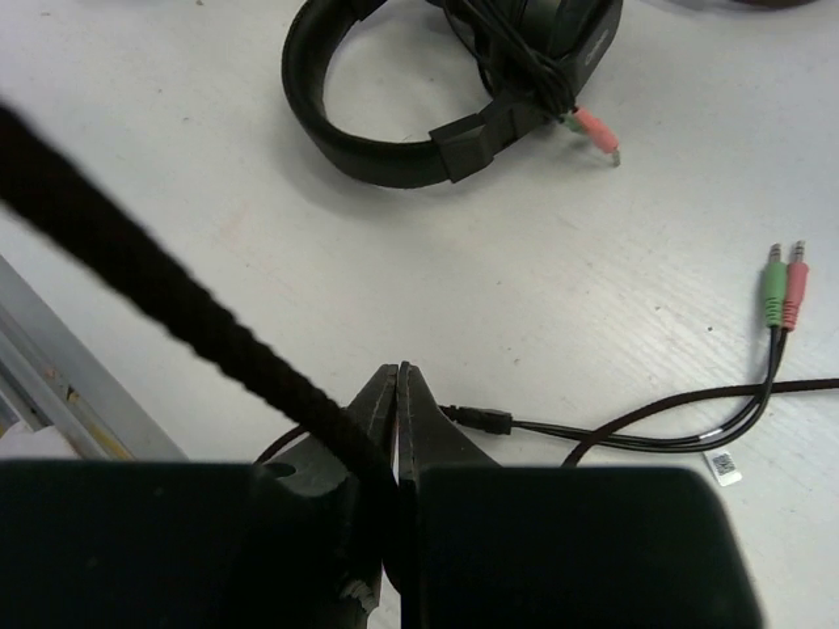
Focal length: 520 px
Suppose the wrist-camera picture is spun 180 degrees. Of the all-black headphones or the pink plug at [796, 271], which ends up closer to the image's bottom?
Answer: The all-black headphones.
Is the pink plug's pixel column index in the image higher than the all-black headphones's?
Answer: Yes.
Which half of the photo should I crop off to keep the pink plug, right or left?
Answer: Left.
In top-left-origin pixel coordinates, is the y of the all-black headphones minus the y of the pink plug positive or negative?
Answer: Negative.
